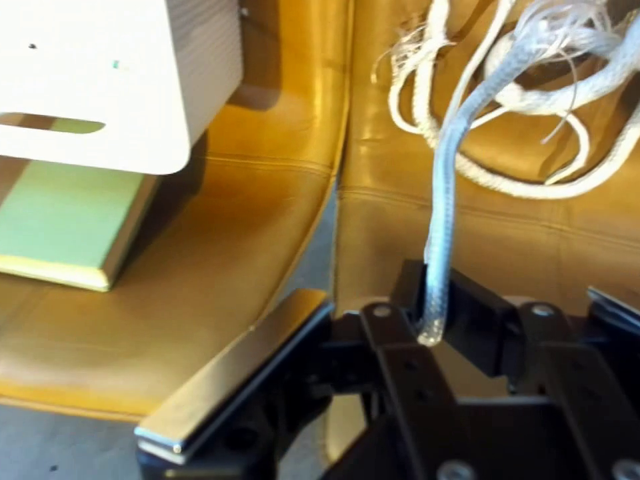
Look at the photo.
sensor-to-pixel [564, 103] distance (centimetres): 40.2
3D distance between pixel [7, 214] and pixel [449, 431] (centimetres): 43.0
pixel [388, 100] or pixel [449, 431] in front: pixel [449, 431]
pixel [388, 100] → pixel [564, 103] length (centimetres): 14.9
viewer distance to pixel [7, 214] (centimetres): 40.7
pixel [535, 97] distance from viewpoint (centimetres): 40.4
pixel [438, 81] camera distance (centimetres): 42.2
